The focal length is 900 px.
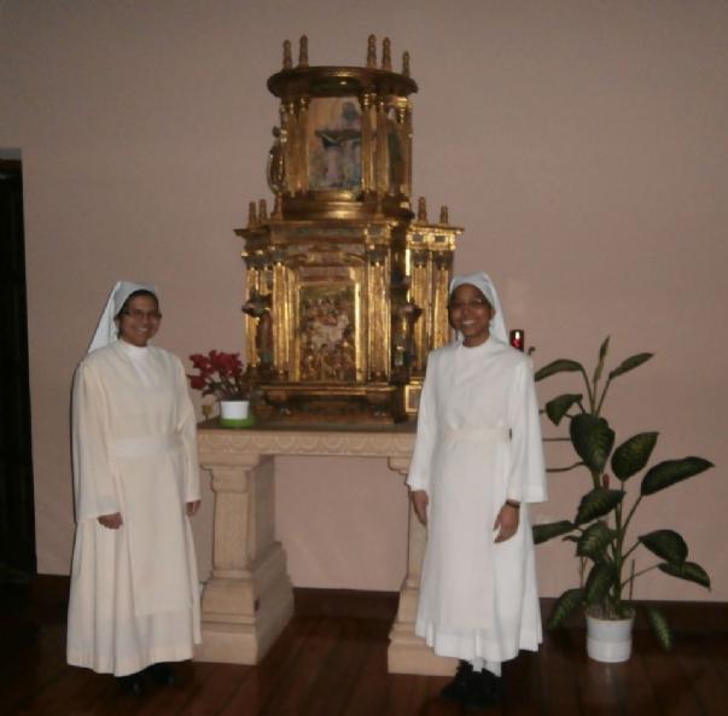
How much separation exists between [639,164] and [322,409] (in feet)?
6.76

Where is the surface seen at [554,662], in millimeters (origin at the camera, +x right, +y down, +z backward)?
(892, 1422, -4219)

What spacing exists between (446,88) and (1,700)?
3586mm

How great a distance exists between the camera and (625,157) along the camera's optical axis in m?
4.65

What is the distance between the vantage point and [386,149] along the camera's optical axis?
4.33 m

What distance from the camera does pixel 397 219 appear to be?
4242mm

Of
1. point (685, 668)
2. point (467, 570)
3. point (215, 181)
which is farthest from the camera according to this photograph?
point (215, 181)

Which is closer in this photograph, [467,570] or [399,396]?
[467,570]

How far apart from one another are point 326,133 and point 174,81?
1.08 m

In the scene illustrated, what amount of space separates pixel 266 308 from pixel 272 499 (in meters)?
1.14

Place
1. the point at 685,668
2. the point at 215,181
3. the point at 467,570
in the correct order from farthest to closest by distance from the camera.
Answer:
the point at 215,181, the point at 685,668, the point at 467,570

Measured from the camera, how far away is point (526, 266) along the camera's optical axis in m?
4.72

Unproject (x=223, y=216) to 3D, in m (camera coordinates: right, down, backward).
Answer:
(-0.76, -0.77, -4.92)

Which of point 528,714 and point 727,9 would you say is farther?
point 727,9

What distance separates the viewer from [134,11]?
4.88m

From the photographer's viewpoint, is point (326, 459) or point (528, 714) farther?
point (326, 459)

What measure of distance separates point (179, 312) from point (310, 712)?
7.50 ft

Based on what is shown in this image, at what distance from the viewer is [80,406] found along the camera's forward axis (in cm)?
367

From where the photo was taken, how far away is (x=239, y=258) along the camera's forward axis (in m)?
4.92

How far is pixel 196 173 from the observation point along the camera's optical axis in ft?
16.1

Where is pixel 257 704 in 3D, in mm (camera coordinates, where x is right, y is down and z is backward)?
(-436, 1423, -3707)

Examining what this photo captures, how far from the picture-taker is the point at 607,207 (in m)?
4.67

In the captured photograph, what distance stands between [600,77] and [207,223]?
2.21m
